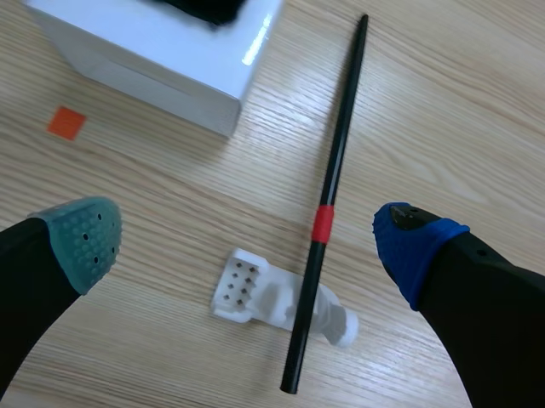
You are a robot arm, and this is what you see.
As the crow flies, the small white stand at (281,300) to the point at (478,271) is 17.4 centimetres.
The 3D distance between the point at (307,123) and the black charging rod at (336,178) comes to 5.4 centimetres.
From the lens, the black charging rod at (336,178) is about 24.8 centimetres away.
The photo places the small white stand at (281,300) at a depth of 23.4 centimetres.
